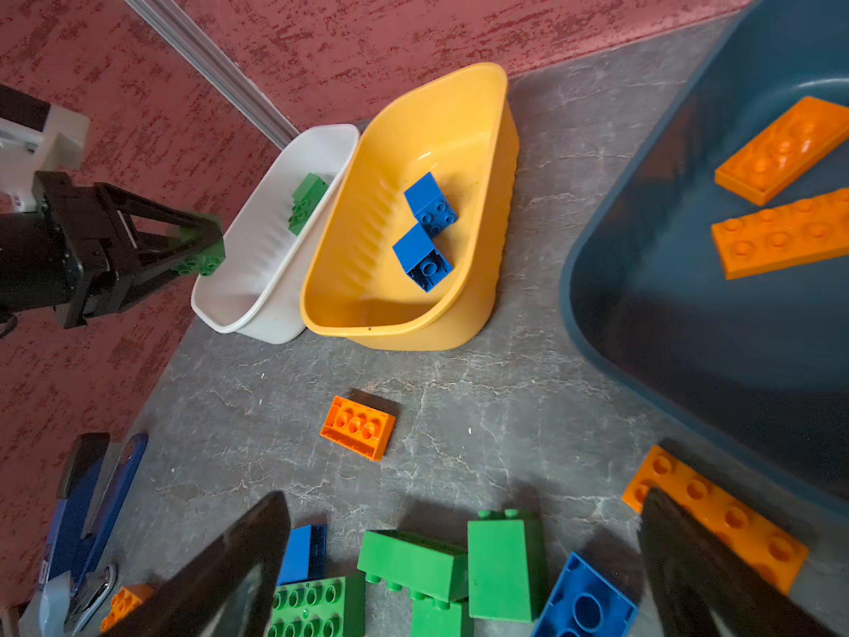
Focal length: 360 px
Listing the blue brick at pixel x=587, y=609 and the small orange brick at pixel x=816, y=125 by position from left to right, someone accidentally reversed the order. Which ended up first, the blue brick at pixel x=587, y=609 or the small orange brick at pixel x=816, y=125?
the small orange brick
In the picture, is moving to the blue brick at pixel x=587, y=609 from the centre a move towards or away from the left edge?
away from
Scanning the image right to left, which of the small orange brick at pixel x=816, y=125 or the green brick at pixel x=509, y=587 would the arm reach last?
the green brick
